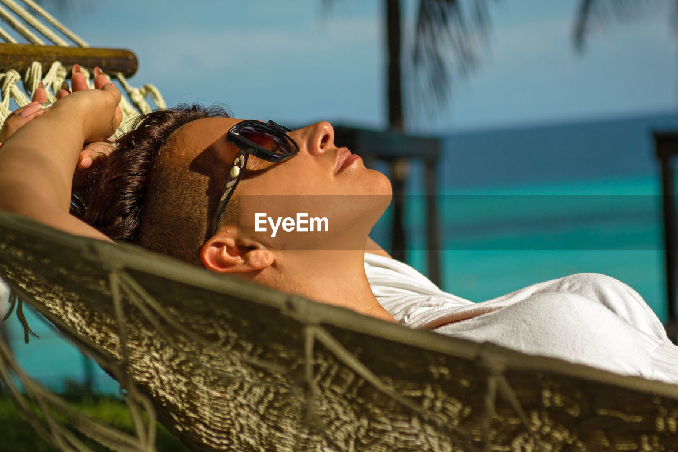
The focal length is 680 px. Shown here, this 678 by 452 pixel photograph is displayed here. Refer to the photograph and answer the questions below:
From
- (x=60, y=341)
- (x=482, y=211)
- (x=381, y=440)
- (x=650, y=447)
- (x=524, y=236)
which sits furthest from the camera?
(x=482, y=211)

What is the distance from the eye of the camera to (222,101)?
76.0 inches

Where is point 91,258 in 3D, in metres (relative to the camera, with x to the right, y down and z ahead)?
(-0.34, 0.05, 0.94)

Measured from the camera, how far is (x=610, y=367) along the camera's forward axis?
3.54 feet

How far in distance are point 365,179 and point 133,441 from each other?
0.82 m

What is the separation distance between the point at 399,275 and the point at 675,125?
62.1 metres

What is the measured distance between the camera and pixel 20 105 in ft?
5.75

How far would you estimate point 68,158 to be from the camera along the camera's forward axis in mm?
1315

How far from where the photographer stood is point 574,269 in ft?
61.5

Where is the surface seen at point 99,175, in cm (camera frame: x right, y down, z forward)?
(-57, -12, 163)

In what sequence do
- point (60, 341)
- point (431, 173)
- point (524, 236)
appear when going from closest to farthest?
point (431, 173) → point (60, 341) → point (524, 236)

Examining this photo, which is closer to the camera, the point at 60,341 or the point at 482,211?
the point at 60,341

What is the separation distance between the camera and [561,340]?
1.10 metres

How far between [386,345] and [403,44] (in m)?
4.46

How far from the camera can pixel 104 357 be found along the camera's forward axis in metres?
1.01

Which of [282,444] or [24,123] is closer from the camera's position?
[282,444]

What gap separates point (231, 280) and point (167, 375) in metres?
0.32

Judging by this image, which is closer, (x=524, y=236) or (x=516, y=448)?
(x=516, y=448)

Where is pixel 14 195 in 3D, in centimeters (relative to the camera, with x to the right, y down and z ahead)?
(-51, -5, 107)

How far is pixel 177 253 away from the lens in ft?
4.98

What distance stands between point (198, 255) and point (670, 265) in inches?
152

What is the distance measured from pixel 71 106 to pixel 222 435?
81 centimetres

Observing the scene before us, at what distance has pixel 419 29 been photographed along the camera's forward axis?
5214 mm
